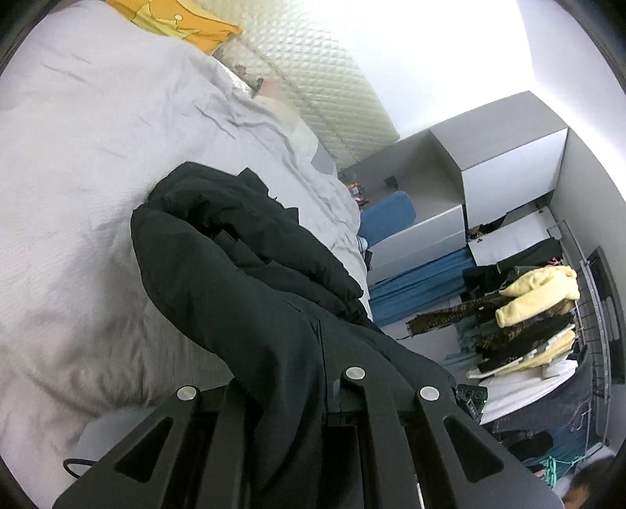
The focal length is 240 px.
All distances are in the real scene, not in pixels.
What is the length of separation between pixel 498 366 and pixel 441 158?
139.3 centimetres

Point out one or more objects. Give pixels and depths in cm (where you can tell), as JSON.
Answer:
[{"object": "padded headboard", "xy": [313, 78], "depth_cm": 100.8}, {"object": "grey bed sheet", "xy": [78, 165]}]

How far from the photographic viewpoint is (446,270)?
6.925 ft

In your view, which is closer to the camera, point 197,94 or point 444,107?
point 197,94

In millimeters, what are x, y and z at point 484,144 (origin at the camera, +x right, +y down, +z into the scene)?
(1040, -702, 1038)

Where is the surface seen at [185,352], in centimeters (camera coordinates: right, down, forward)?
(-19.3, 14.0, 32.2)

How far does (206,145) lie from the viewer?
0.552 meters

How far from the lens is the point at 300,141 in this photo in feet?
3.345

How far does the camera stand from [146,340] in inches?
10.97

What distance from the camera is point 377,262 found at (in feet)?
6.479

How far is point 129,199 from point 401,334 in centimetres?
239.9

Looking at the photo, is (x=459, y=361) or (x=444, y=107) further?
(x=459, y=361)

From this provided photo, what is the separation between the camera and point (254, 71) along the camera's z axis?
0.919 m

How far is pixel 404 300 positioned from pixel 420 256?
20.67 inches

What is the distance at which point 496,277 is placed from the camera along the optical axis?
1.335 meters

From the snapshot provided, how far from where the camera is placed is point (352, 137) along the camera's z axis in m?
1.354

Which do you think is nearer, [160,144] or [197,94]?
[160,144]

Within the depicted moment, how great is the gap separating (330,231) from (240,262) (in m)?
0.785
